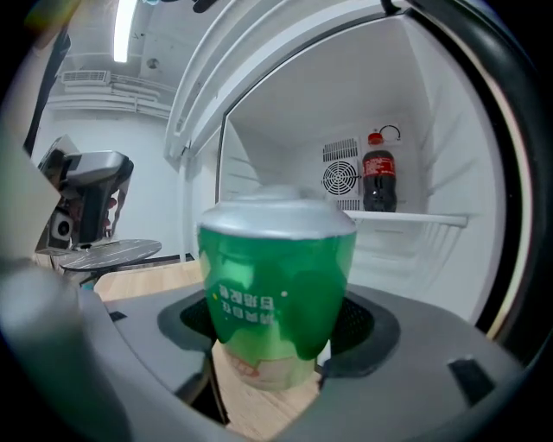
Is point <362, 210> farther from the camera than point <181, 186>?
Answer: nope
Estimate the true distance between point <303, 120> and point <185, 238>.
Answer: around 234.9 centimetres
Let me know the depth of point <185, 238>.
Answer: around 188.8 centimetres
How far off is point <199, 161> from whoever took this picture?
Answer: around 173.8 centimetres
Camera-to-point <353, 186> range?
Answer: around 25.7 centimetres
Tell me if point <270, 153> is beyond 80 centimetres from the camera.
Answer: nope
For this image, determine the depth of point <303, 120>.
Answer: around 26.3 centimetres
